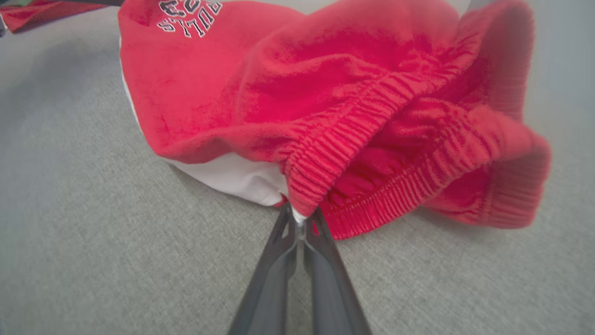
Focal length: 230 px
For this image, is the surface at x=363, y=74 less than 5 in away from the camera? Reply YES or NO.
YES
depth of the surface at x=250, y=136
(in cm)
approx. 9.4 cm
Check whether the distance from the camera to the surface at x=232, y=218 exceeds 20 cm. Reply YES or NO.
NO
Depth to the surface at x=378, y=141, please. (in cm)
approx. 10.0 cm
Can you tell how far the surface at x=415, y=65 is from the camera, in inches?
approx. 4.2 in
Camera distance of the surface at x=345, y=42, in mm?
approx. 108 mm
